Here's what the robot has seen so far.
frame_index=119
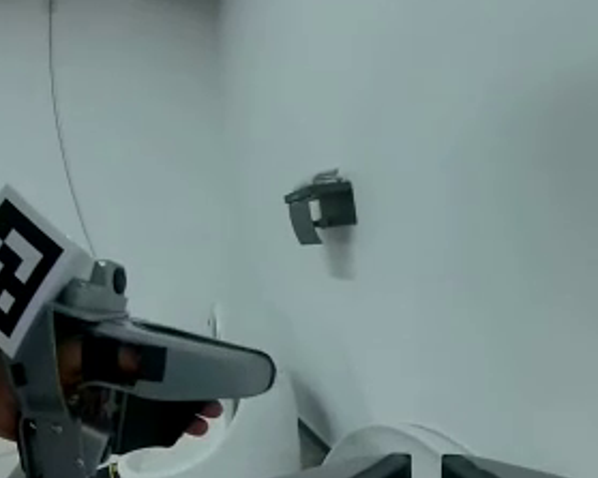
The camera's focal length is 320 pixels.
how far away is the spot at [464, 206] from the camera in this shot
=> 466 mm
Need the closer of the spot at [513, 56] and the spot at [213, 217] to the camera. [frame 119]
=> the spot at [513, 56]
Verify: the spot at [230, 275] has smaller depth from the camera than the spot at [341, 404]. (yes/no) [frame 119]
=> no
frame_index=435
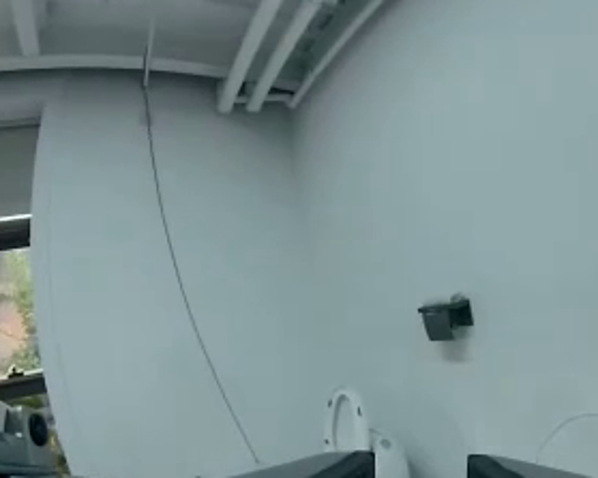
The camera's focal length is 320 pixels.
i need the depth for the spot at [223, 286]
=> 1859 mm
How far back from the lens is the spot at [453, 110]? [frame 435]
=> 1060 mm
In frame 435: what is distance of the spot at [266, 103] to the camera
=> 2272 mm
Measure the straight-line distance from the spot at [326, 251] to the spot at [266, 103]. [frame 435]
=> 1132 mm
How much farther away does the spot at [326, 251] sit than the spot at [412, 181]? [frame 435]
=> 609 mm
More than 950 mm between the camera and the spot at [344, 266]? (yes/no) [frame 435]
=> yes
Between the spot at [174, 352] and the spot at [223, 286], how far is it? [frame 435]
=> 433 mm
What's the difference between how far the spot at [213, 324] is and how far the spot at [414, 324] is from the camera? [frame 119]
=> 573 mm
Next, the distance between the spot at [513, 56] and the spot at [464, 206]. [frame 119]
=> 231 mm
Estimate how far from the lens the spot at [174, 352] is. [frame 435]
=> 1684 mm
